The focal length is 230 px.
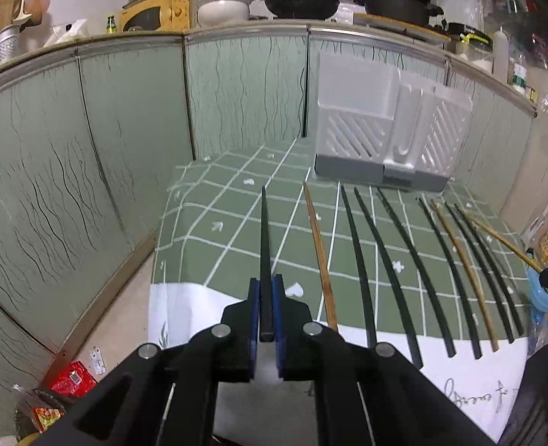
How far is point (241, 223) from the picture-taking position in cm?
25.3

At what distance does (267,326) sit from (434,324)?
0.163 m

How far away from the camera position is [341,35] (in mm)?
512

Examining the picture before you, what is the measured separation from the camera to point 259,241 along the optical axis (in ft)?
0.762

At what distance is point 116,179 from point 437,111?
760 millimetres

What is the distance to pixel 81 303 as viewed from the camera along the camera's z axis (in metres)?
0.471

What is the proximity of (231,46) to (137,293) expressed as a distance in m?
0.898

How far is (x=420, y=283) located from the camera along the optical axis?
0.193 meters

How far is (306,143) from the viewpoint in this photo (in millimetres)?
462

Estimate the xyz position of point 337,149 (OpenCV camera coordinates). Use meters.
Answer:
(0.088, -0.101, 0.301)

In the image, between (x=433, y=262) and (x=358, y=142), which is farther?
(x=358, y=142)

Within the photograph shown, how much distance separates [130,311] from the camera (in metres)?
0.615

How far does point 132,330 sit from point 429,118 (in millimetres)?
868

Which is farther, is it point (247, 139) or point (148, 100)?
point (247, 139)

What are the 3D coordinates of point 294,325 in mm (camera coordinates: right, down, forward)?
(8, 38, 82)

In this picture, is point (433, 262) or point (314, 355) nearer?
point (314, 355)

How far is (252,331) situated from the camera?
0.261 feet

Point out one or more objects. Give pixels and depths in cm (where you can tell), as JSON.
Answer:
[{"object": "black chopstick", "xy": [264, 243]}, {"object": "green checked cloth", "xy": [225, 212], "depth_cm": 26.5}]
